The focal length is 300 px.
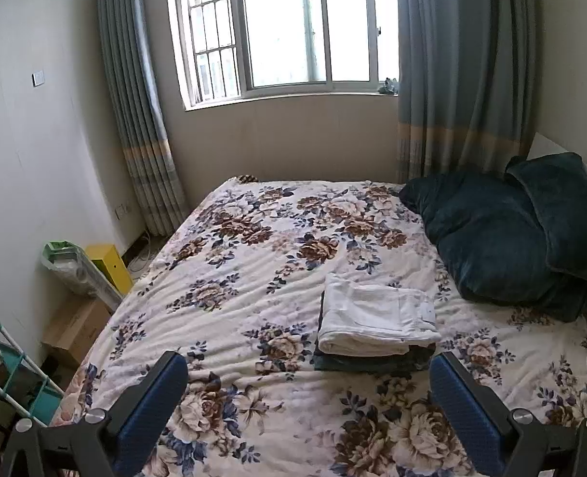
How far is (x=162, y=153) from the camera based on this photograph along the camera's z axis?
200.8cm

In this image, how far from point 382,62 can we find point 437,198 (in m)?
1.025

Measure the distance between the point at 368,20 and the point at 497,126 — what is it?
1.036 m

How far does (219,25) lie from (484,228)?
214.2 centimetres

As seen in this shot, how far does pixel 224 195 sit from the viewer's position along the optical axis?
1741 mm

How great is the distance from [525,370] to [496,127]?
1450 millimetres

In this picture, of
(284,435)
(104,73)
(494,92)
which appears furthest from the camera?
(104,73)

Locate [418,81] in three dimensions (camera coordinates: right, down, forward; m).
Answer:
(0.695, -0.917, 1.415)

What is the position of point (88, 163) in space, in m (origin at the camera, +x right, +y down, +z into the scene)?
(-1.492, -0.582, 1.729)

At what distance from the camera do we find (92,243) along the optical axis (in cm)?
182.2

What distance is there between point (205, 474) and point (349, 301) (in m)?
0.594

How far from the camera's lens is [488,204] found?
3.267 ft

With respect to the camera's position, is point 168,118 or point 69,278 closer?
point 69,278

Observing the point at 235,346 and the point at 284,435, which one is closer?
the point at 284,435

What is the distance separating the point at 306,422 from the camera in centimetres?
62.6

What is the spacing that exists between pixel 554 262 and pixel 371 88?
60.48 inches

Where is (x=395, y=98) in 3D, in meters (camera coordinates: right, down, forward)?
(0.622, -0.888, 1.624)

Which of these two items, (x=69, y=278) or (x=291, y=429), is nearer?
(x=291, y=429)

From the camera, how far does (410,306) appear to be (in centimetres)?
73.4

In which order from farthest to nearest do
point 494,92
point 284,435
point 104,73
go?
point 104,73, point 494,92, point 284,435

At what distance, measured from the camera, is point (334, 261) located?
1145 mm

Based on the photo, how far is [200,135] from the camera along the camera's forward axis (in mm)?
2033

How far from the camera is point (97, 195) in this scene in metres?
1.851
